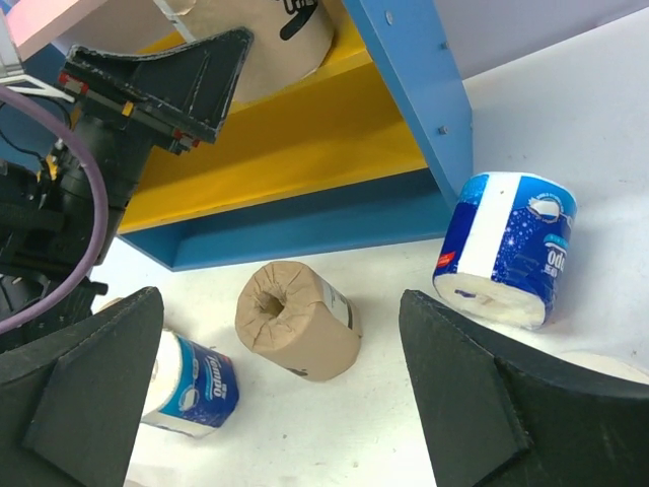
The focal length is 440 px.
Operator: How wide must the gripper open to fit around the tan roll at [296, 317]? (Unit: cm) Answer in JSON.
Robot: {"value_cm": 10.0}
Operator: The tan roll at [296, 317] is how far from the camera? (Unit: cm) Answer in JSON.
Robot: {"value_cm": 44.2}
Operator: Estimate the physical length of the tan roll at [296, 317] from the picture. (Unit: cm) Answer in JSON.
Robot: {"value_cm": 14.7}
